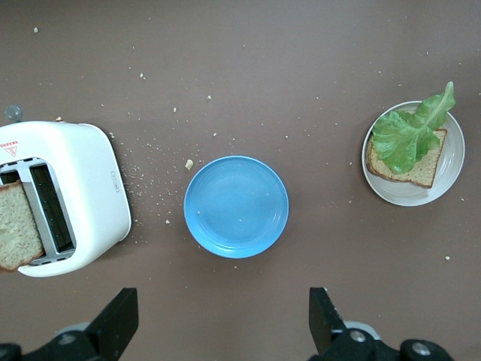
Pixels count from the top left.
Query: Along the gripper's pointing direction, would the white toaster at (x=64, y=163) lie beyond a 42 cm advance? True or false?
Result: false
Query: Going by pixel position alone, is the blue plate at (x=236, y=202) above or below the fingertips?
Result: The blue plate at (x=236, y=202) appears above the fingertips in the picture.
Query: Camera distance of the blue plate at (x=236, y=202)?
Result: About 56.7 cm.
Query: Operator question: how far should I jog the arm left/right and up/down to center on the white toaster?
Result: 23.6 cm left and 6.9 cm up, roughly.
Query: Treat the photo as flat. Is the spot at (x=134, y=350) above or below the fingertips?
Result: The spot at (x=134, y=350) appears below the fingertips in the photo.
